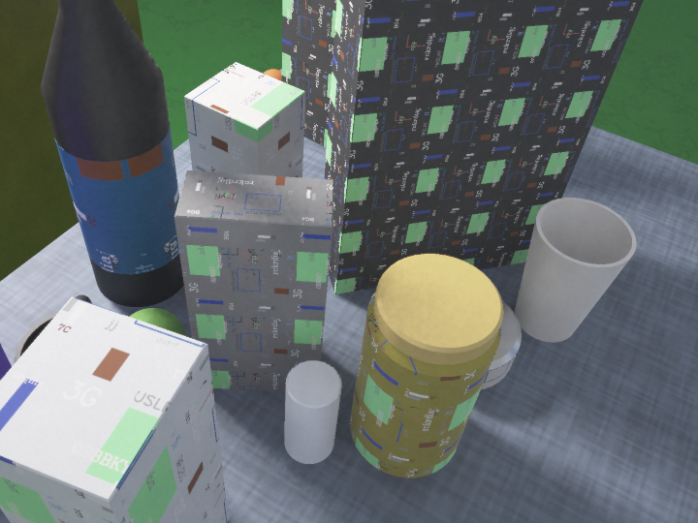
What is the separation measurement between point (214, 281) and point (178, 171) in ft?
0.930

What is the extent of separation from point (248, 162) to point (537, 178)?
23.3 cm

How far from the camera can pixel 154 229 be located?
49.5cm

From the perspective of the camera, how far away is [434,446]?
43.0 centimetres

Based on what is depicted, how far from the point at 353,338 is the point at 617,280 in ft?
0.825

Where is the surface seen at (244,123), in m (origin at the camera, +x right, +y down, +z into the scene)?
(-0.082, -0.108, 0.527)

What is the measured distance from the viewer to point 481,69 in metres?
0.441

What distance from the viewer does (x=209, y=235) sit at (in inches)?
15.10

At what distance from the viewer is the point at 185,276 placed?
0.409 meters

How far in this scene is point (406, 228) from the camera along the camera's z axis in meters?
0.535

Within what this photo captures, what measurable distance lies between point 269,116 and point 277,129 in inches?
0.69

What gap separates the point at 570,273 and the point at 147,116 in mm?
309

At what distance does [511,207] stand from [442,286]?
0.631 feet

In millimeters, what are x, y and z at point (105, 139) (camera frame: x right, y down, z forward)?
(-154, -77, 425)

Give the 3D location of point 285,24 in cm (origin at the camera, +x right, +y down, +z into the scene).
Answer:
(-6.0, -22.6, 64.1)

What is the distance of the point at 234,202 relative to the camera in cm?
38.4

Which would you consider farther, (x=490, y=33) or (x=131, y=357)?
(x=490, y=33)

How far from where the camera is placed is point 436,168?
496 mm

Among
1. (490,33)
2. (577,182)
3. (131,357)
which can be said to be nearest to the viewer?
(131,357)

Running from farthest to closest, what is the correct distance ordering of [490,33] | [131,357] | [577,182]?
1. [577,182]
2. [490,33]
3. [131,357]

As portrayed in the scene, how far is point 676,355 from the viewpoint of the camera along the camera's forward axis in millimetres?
557

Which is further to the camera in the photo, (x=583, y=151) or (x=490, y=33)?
(x=583, y=151)
